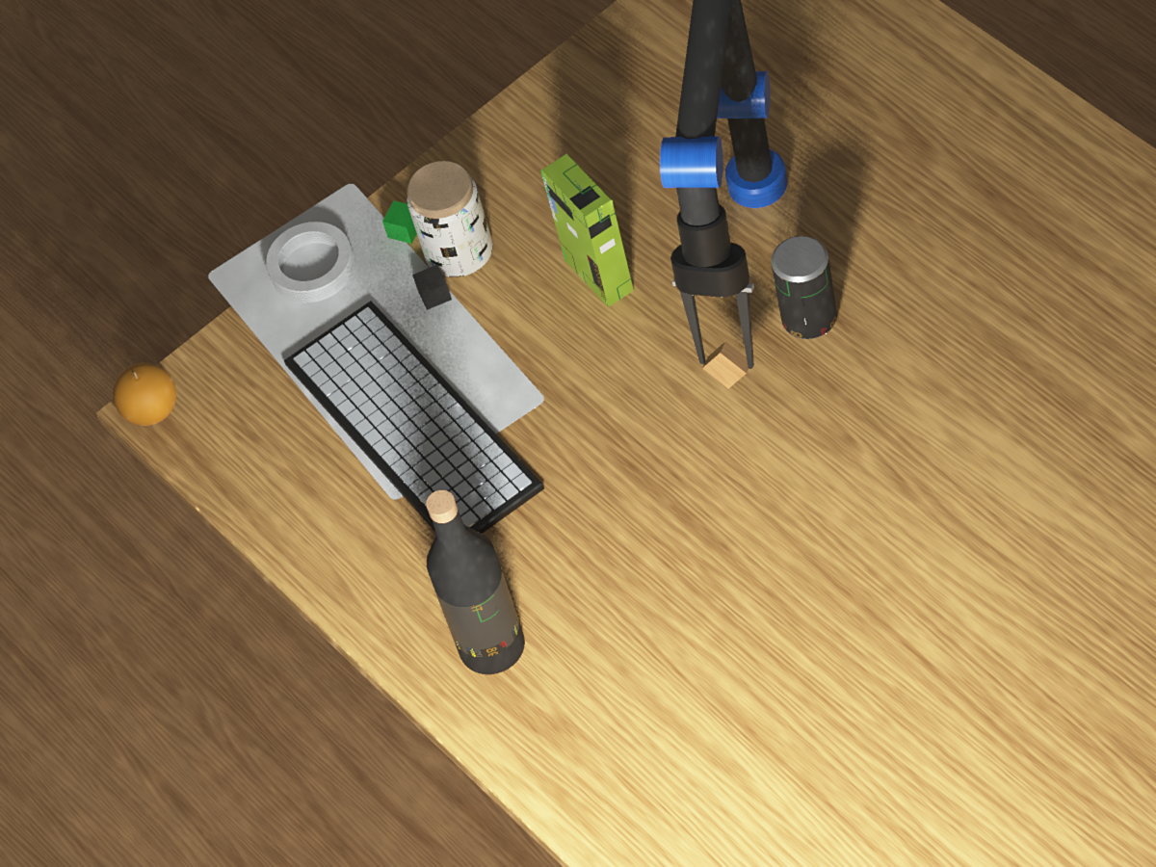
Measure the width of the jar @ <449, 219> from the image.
0.08 meters
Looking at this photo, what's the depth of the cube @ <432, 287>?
3.79 meters
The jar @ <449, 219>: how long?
0.15 meters
